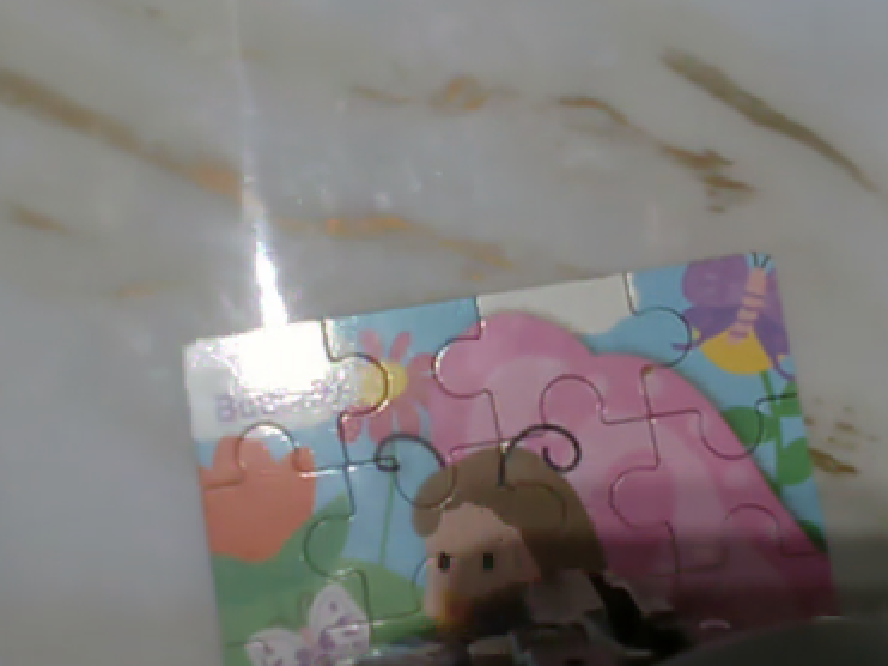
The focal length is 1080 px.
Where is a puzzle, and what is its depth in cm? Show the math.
Position in the image: (460, 449)
Endpoints: (206, 525), (804, 433)
Size in pixels = sqrt((804 - 206)^2 + (525 - 433)^2) = 605 px
True size: about 13.2 cm
Distance from the camera = focal length * true size / size in pixels = 1080 * 13.2 / 605 = 23.6 cm
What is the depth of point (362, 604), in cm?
23.2
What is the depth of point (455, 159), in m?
0.239
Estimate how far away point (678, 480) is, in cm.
23.5
